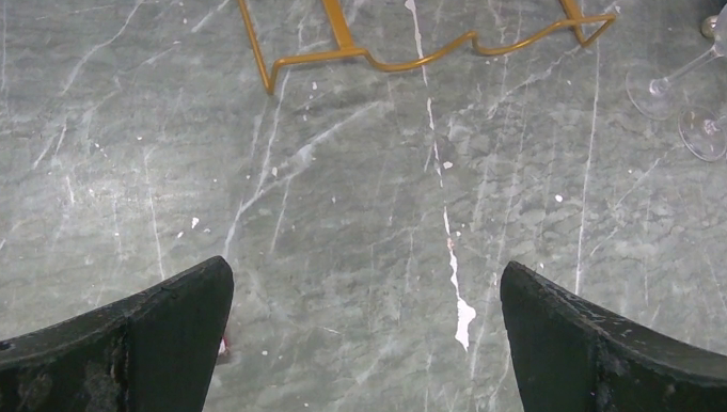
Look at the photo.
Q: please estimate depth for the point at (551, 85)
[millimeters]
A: 449 millimeters
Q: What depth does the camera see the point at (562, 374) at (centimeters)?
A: 9.5 centimeters
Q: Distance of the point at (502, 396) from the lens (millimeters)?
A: 343 millimeters
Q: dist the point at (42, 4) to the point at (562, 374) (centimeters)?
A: 40.6 centimeters
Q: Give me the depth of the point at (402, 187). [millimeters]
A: 372 millimeters
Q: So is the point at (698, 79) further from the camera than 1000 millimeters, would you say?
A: no
